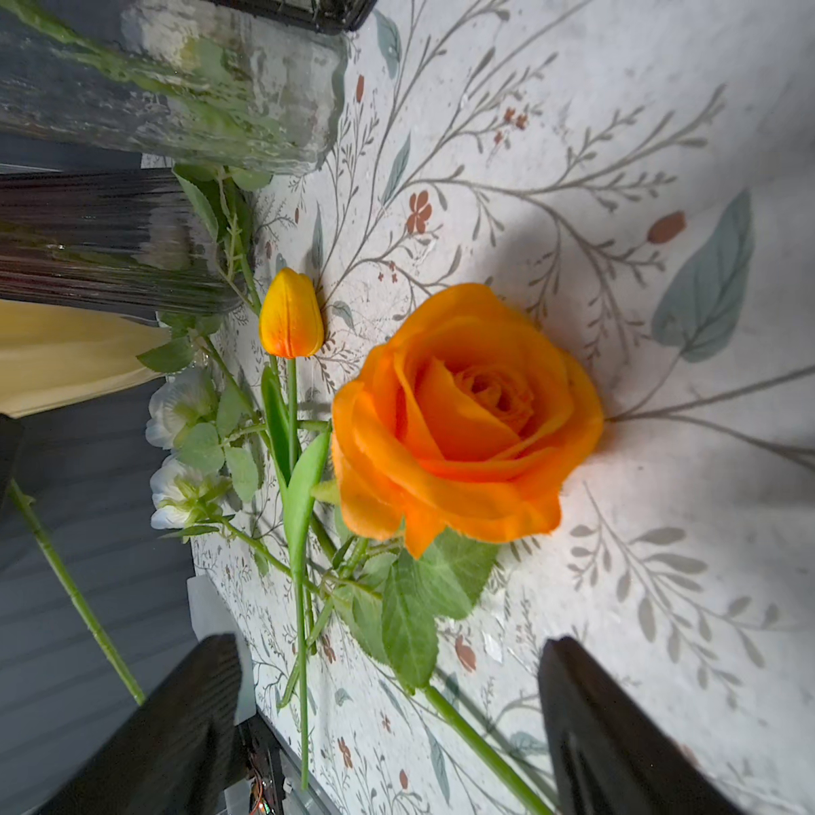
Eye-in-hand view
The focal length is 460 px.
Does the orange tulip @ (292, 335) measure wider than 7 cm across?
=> No.
